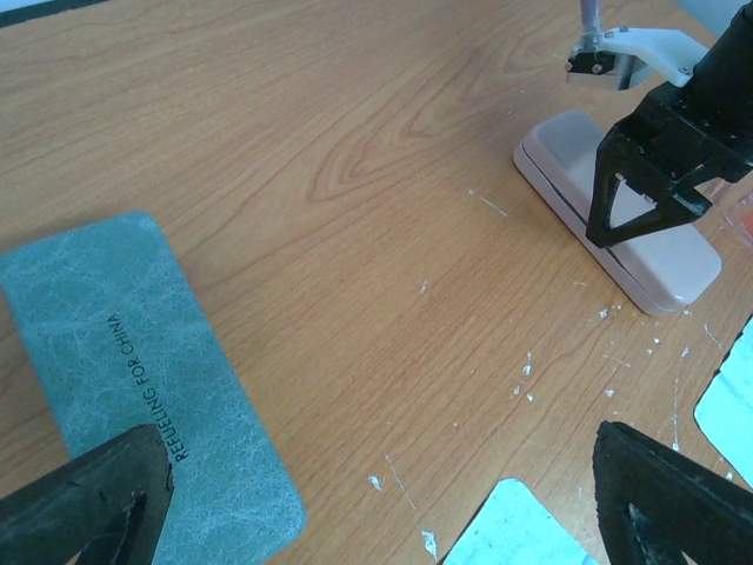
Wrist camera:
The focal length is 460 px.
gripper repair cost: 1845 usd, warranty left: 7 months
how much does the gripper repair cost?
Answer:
1845 usd
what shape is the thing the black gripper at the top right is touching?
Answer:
a rounded rectangular box
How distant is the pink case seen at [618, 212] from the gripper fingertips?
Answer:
11.3 inches
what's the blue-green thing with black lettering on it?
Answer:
it looks like a notebook with a blue-green cover.
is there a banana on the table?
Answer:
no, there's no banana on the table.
